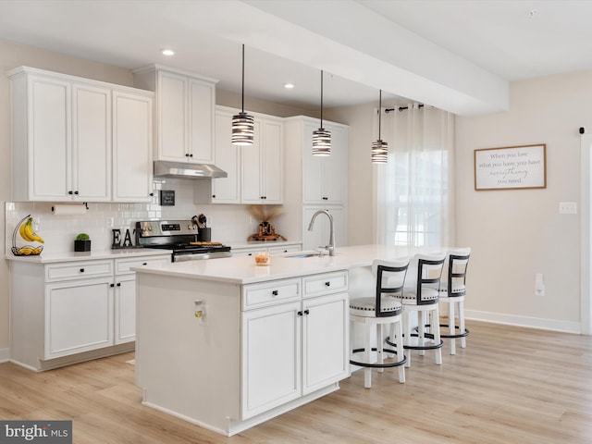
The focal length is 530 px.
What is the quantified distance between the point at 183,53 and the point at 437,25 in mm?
2289

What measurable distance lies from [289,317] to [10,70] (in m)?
3.27

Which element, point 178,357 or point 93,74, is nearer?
point 178,357

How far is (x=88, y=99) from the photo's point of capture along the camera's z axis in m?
4.76

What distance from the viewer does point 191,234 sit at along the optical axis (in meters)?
6.10

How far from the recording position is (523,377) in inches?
162

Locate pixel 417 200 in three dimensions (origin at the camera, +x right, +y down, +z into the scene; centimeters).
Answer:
(154, -27, 668)

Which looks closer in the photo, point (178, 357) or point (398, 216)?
point (178, 357)

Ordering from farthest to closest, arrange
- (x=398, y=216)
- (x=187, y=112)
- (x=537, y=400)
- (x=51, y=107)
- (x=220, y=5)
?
(x=398, y=216) > (x=187, y=112) > (x=51, y=107) > (x=537, y=400) > (x=220, y=5)

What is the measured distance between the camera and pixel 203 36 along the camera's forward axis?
4.48 metres

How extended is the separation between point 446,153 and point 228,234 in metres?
2.86

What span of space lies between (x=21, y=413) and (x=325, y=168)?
471 centimetres

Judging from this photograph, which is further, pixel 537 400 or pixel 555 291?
pixel 555 291

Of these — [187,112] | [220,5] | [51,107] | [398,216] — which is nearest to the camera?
[220,5]

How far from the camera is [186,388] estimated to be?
327 centimetres

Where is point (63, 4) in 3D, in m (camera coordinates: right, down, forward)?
(-1.65, -1.55, 3.75)

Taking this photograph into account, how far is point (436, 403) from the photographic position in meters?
3.55

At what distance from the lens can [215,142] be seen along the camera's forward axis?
5984 millimetres

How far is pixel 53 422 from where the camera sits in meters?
3.25

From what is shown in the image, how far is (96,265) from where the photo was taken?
180 inches

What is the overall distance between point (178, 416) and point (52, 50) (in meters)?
3.49

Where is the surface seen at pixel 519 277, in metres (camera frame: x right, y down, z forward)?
(2.57, 0.64, 6.09)

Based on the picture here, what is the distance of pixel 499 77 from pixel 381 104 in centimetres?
164
